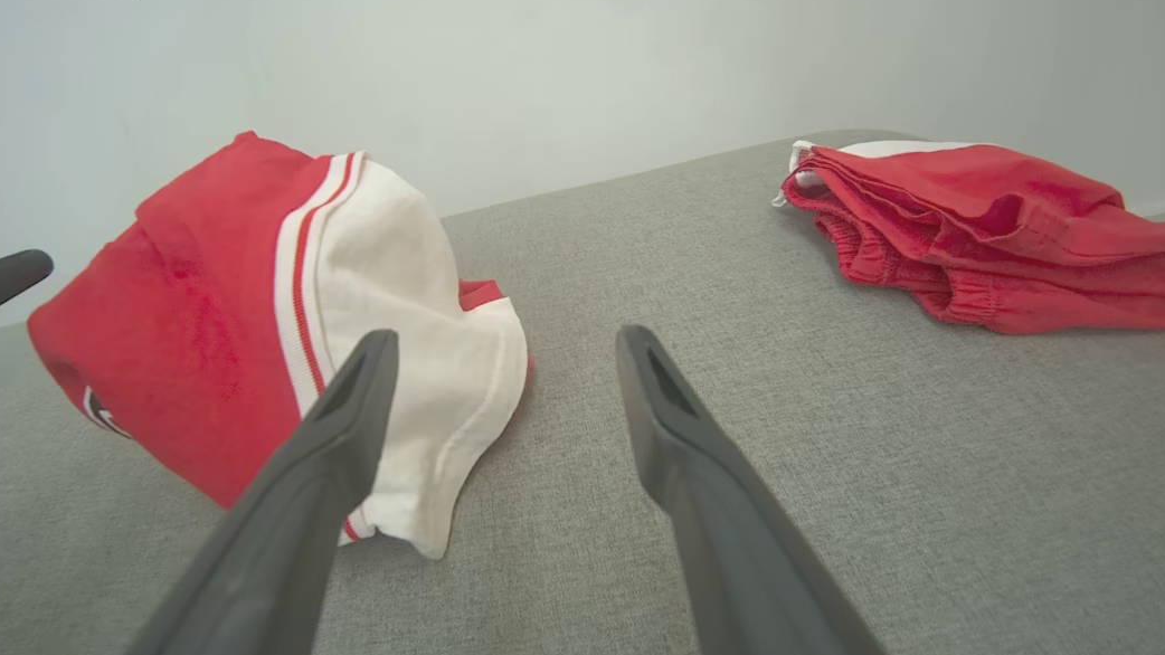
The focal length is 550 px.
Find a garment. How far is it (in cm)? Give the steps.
Position in the image: (191, 332)
Edges: (200, 491), (404, 180)
Span in pixels = √((404 − 200)² + (491 − 180)²) = 372 px
True span ≈ 13.5 cm
Depth = focal length × true span / span in pixels = 550 × 13.5 / 372 = 20.0 cm
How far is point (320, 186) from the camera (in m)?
0.213
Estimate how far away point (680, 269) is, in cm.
31.2
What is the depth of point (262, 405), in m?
0.185
